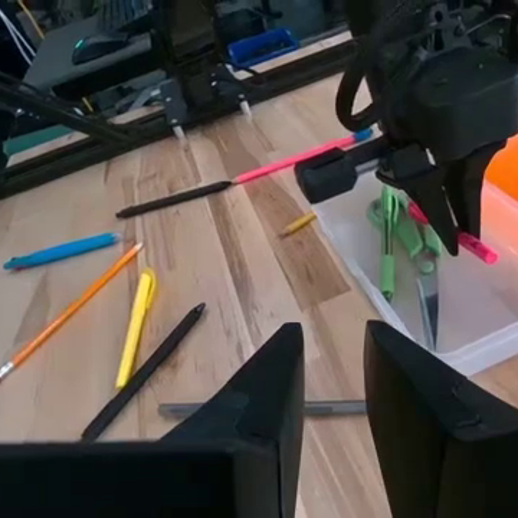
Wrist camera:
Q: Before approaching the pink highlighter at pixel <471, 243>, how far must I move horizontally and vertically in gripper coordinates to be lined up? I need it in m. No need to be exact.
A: 0.12 m to the right, then 0.04 m down
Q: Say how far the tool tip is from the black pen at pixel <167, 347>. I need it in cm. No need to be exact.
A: 28 cm
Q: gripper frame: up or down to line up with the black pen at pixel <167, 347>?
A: down
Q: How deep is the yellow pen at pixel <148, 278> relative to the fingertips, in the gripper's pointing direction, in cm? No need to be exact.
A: 31 cm
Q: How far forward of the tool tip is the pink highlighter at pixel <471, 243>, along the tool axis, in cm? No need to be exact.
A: 20 cm
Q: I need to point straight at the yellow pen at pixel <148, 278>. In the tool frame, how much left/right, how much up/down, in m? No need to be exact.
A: 0.14 m to the left, then 0.12 m down
